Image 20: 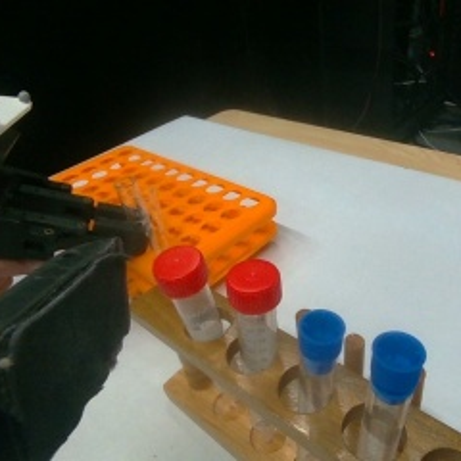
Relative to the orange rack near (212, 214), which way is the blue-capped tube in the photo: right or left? right
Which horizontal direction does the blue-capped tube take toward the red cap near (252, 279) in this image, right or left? left
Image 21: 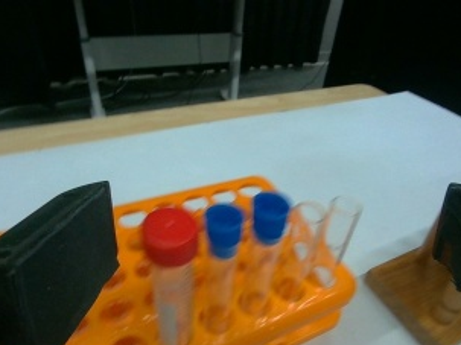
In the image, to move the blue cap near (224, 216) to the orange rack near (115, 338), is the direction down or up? down
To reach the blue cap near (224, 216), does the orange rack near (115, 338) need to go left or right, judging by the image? right
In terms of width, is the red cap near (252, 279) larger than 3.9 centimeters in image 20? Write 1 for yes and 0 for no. 0
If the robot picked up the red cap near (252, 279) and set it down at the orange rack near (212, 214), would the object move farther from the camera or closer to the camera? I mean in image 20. farther
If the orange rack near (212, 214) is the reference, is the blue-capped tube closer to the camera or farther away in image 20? closer
